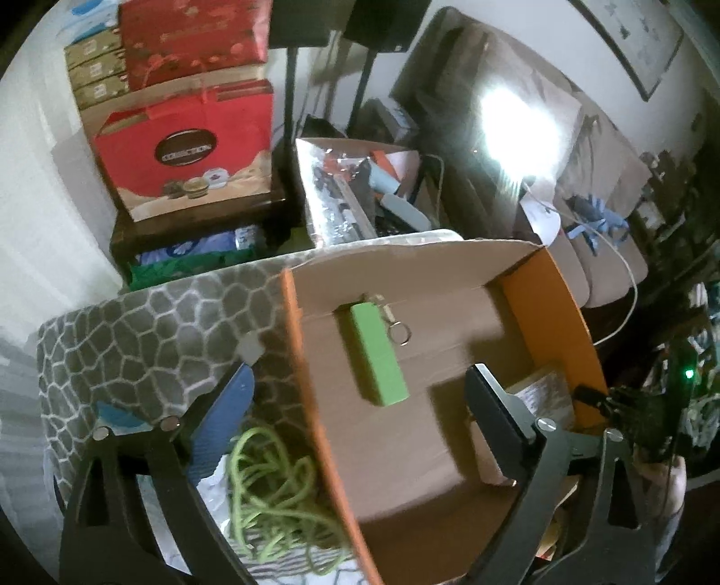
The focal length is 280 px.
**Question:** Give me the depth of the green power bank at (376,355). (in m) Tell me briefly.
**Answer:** The distance between the lens and the green power bank at (376,355) is 0.243 m.

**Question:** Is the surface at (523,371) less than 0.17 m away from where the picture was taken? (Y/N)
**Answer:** N

